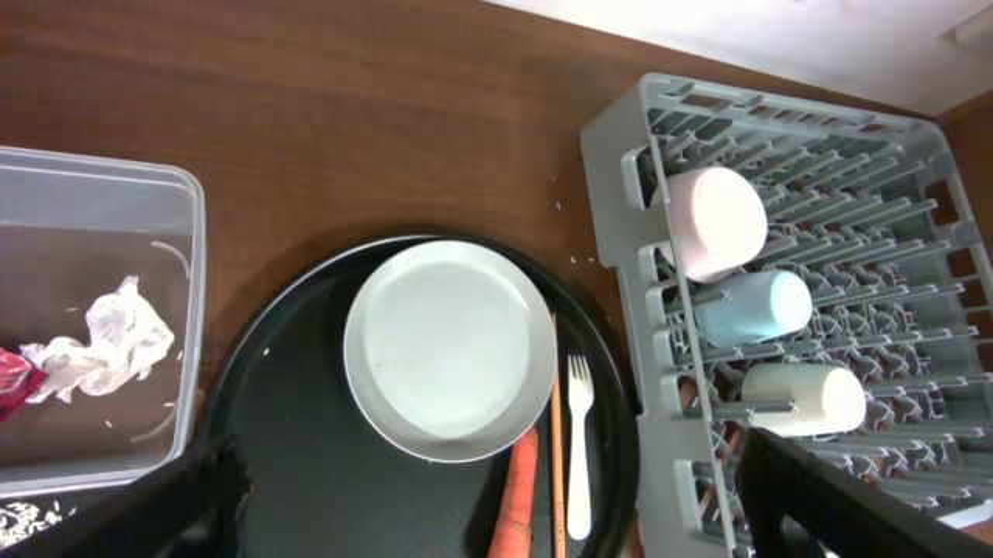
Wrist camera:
Question: The white tissue seen at (132, 338): how far in front of the fingers, along the direction the hand points? Answer in a sentence.
Answer: The white tissue seen at (132, 338) is 22.4cm ahead.

Question: would 28cm of forward travel leave the gripper short of the carrot seen at (512, 535)
True or false?
Answer: false

Question: What distance separates the chopstick seen at (556, 389) from the camera? Answer in a sentence.
Answer: The depth is 46.3cm.

Question: Looking down from my wrist, is the white tissue seen at (132, 338) off to my left? True or false?
Answer: true

Question: Up or down in the image to point at the carrot seen at (512, 535)? Tell me briefly.
Answer: Down in the wrist-cam view.

